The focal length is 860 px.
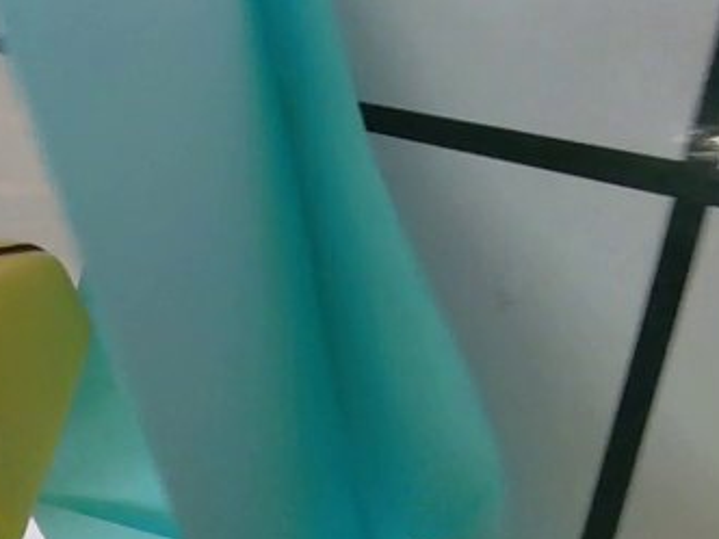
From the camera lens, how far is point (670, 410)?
0.102 metres

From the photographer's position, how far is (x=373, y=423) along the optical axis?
5.10 inches

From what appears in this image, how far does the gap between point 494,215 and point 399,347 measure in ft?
0.079

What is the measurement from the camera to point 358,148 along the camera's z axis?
12.5cm

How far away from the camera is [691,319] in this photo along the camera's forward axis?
0.099 meters

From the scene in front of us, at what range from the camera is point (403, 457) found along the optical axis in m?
0.127

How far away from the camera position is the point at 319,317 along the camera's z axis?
13.2cm

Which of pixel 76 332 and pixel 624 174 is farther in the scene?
pixel 76 332

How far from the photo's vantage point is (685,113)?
98 mm

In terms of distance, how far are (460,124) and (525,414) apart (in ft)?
0.126

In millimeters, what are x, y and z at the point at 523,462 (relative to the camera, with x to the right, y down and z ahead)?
(21, 25, 114)

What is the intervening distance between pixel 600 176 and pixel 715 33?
0.74 inches

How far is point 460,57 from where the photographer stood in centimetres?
11.5

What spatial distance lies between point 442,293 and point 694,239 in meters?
0.033

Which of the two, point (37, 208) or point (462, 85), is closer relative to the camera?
point (462, 85)

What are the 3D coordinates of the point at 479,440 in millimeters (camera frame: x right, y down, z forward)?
(16, 23, 118)

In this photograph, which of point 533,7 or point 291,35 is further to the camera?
point 291,35
